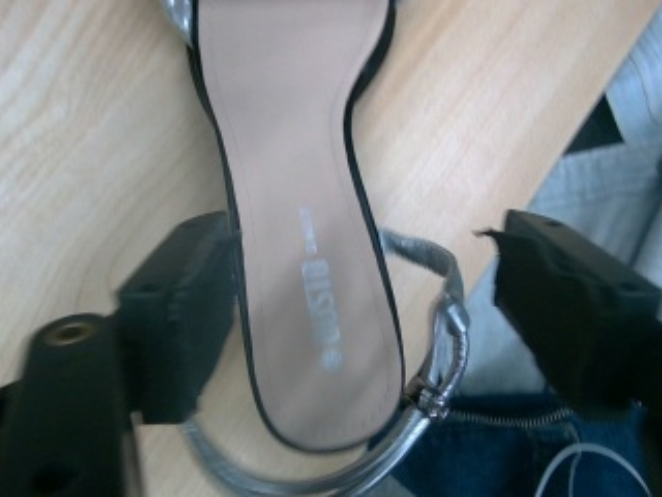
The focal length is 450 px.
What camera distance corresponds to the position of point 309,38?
190 millimetres

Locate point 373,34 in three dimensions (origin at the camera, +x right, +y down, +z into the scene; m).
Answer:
(0.018, -0.094, 0.195)

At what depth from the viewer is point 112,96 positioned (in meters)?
0.18

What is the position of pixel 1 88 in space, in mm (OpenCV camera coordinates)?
(-128, -62, 171)

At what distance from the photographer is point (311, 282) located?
14.7 cm

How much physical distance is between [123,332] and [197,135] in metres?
0.13

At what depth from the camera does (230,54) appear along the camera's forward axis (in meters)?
0.18

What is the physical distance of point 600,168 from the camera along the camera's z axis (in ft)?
0.87

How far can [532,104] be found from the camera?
0.21 m

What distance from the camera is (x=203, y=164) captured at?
186 millimetres

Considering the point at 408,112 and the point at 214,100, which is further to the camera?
the point at 408,112

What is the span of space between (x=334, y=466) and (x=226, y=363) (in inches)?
2.69

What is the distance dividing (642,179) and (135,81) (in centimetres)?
27.3

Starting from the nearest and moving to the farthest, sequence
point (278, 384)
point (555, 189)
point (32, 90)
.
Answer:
1. point (278, 384)
2. point (32, 90)
3. point (555, 189)

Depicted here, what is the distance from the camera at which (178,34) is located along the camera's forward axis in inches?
7.18

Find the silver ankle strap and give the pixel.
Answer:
(443, 340)

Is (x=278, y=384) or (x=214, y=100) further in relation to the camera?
(x=214, y=100)
